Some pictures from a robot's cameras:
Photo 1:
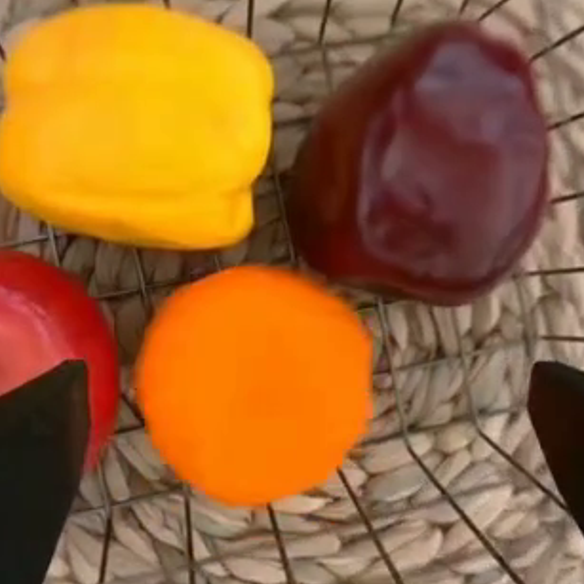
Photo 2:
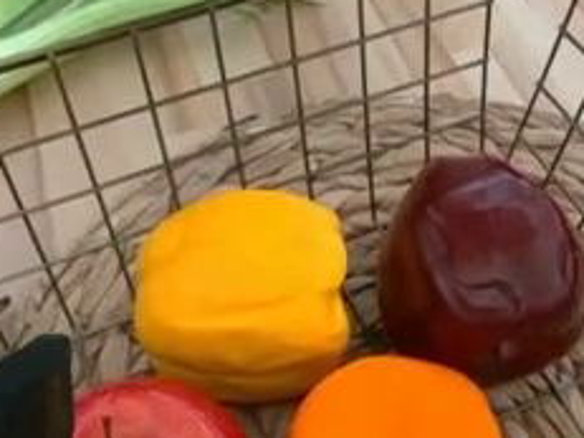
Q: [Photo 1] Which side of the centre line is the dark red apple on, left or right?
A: right
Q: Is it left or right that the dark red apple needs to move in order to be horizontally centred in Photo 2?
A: left
